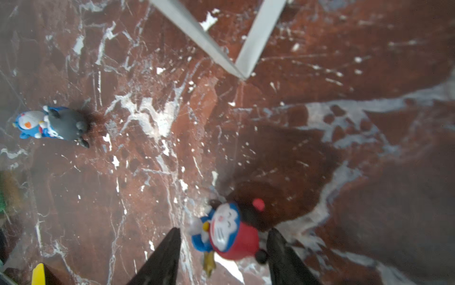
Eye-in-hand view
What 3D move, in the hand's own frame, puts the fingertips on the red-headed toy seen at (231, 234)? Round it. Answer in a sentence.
The gripper-frame move from the fingertips to the red-headed toy seen at (231, 234) is 1 cm to the right, 1 cm up and 1 cm back.
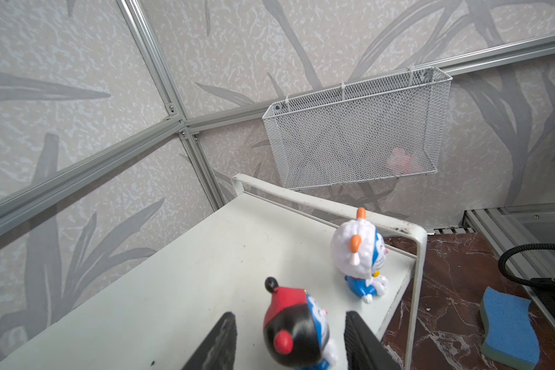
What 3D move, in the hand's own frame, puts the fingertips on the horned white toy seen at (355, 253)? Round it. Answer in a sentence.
The gripper-frame move from the fingertips to the horned white toy seen at (355, 253) is 3 cm to the right, 2 cm up and 2 cm forward.
